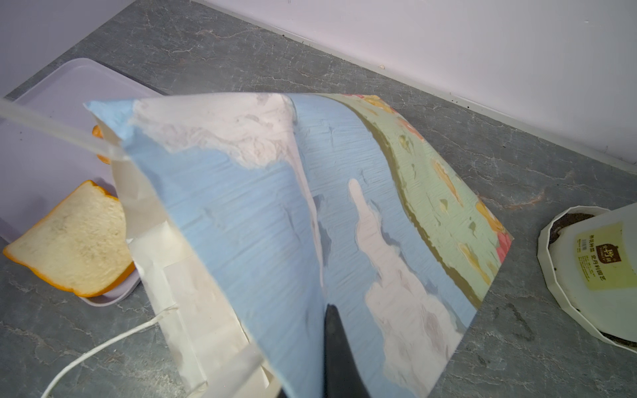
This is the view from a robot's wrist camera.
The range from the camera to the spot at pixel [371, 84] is 41.7 cm.
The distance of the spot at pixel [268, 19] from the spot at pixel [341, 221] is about 52.6 cm.
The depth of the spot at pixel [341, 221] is 11.9 cm.
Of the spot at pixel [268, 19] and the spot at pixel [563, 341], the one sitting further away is the spot at pixel [268, 19].
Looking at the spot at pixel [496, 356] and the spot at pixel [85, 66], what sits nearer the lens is the spot at pixel [496, 356].
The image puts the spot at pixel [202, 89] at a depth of 40.8 cm.
